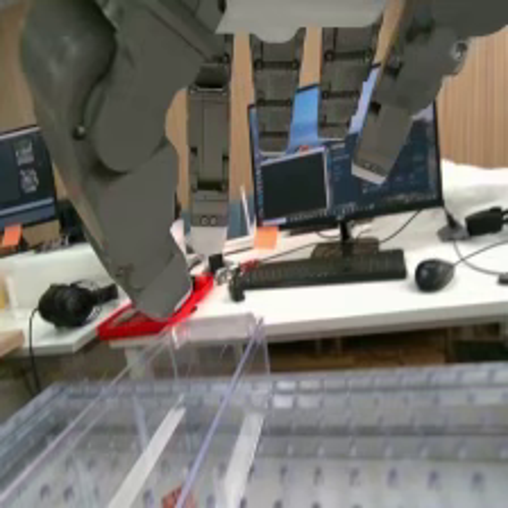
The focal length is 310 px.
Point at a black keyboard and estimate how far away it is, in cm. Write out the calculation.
Pixel: (386, 266)
Edge pixels: (229, 285), (404, 262)
Span in the image = sqrt((404 - 229)^2 + (285 - 262)^2) = 177 px
True span: about 43.0 cm
Distance = focal length * true span / span in the image = 310 * 43.0 / 177 = 75.3 cm
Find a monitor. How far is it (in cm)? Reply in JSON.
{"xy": [28, 178], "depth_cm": 142.8}
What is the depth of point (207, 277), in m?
0.917
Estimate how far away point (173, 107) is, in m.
2.913
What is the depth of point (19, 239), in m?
1.431
